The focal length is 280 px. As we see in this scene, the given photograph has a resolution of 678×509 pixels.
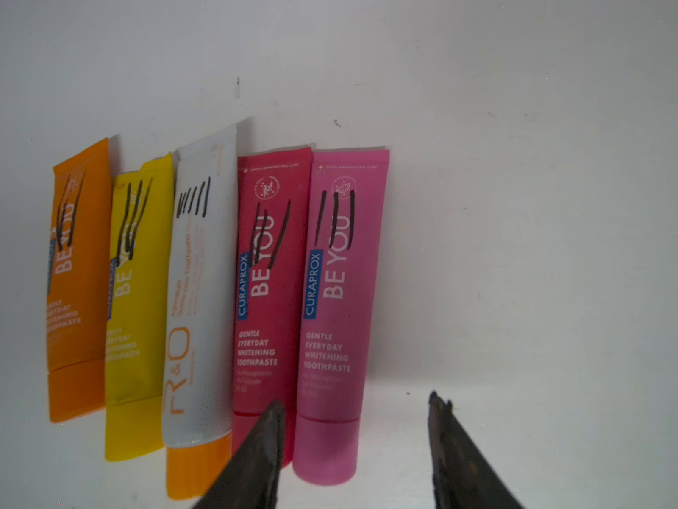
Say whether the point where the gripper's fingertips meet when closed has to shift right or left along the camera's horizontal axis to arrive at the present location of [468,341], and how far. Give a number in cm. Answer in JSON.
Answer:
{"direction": "right", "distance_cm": 6.0}

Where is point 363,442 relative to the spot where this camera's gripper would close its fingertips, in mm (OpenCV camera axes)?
(8, 39, 48)

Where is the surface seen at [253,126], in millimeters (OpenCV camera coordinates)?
(-53, -75, 181)

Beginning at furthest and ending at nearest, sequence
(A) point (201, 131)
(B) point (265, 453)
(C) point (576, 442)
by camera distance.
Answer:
(A) point (201, 131)
(C) point (576, 442)
(B) point (265, 453)

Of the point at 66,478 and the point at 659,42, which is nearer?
the point at 659,42

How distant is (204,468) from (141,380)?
0.157ft

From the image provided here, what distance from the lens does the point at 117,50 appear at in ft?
0.69

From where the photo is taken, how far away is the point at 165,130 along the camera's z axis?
0.629 feet

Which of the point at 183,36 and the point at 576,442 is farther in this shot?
the point at 183,36

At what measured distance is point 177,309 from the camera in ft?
0.48

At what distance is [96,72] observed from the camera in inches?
8.24

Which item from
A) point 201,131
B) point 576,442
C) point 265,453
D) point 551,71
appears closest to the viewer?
point 265,453

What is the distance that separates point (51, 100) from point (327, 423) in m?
0.28

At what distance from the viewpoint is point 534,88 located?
153 mm

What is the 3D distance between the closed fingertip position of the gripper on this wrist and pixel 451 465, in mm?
32

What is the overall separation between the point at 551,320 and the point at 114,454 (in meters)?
0.21

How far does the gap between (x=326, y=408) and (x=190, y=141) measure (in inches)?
6.70

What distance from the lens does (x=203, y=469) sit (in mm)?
129

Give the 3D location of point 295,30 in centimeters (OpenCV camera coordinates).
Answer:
(-2.8, -13.7, 18.6)

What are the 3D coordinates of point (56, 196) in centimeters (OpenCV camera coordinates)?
(-17.6, -3.4, 18.7)

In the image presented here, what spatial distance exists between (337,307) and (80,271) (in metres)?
0.14

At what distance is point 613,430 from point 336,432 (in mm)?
126

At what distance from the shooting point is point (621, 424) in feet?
0.41

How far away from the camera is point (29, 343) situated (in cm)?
18.5

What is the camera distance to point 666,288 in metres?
0.13

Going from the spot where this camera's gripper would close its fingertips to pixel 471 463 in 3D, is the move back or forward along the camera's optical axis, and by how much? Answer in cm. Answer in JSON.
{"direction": "back", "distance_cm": 2.9}

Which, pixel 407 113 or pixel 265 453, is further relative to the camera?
pixel 407 113
